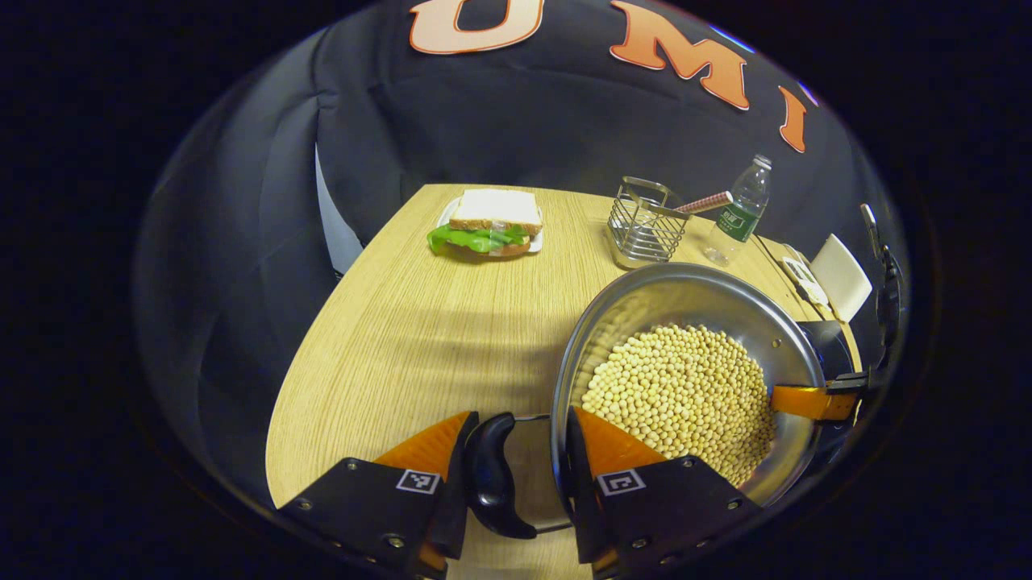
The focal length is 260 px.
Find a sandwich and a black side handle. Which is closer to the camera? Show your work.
Sandwich: pixel (493, 226), depth ≈ 27.1 cm
Black side handle: pixel (485, 468), depth ≈ 9.1 cm
Comparison: 9.1 < 27.1
Answer: black side handle
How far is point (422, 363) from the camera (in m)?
0.194
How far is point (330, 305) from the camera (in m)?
0.228
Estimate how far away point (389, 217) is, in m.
0.639
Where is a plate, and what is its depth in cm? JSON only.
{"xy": [538, 242], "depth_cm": 30.2}
